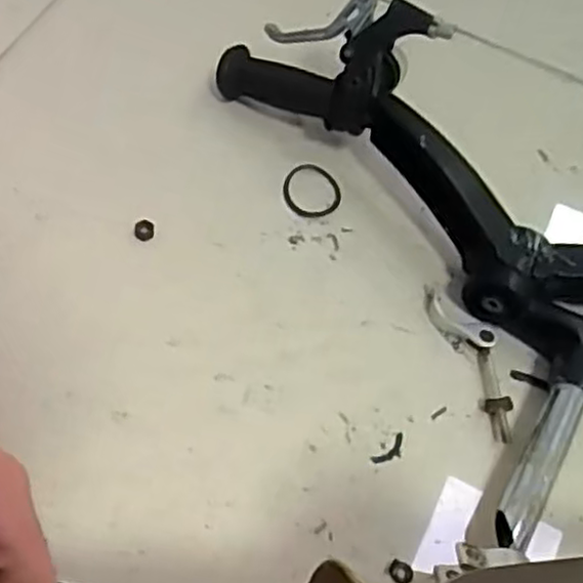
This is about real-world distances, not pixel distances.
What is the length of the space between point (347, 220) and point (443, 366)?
0.406 feet

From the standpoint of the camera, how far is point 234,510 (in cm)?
41.1

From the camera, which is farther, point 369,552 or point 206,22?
point 206,22

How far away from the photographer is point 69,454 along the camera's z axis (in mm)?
414

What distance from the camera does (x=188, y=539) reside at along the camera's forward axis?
1.307ft

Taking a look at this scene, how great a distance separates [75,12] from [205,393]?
0.333 meters

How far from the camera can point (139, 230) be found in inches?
19.33

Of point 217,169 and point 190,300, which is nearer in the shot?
point 190,300

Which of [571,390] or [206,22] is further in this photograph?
[206,22]

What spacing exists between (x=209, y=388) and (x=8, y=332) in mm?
132

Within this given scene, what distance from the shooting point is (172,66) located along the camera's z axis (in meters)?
0.582

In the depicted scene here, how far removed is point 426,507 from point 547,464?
0.071 meters

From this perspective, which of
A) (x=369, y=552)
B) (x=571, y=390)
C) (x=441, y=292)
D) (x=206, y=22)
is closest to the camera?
(x=369, y=552)

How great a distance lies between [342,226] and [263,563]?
0.241 m

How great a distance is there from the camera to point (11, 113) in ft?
1.735

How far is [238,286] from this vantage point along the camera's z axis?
0.487m

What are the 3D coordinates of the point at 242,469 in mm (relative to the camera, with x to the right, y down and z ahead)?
(-29, 106, 424)

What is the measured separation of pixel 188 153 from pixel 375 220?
0.145 meters

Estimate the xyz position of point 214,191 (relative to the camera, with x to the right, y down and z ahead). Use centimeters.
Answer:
(-5.5, -7.1, 52.3)

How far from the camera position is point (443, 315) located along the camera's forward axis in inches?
19.59

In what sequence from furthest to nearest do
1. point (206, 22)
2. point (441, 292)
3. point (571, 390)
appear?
1. point (206, 22)
2. point (441, 292)
3. point (571, 390)

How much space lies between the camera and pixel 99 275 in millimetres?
479

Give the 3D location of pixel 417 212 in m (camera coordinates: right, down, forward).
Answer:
(0.089, -0.056, 0.543)
